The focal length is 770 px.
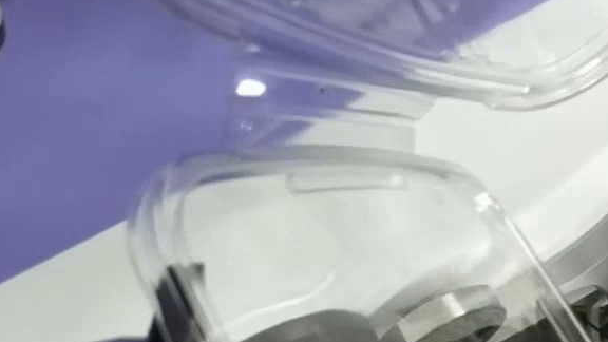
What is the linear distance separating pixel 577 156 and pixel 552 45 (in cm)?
12.1

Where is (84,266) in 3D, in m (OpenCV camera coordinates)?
(-0.090, 0.039, 0.314)

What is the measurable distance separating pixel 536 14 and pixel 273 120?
0.380 feet

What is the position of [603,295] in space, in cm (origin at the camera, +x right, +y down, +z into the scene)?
(23.4, 9.8, 61.2)

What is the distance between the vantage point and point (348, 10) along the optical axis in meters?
0.267

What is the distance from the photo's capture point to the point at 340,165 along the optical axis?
13.48 inches

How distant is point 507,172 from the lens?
0.425 m

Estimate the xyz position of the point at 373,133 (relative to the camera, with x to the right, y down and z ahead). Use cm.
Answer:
(3.0, -1.6, 33.8)

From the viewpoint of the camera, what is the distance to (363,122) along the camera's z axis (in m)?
0.327

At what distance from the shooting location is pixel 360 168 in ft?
1.152

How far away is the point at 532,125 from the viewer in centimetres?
39.5

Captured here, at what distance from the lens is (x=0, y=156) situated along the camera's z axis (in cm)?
24.3

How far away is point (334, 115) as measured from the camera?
312 millimetres

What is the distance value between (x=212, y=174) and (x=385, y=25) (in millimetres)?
86

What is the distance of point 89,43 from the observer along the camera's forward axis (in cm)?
22.6

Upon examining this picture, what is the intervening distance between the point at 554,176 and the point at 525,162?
1.71 inches

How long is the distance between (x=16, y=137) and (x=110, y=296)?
120 mm
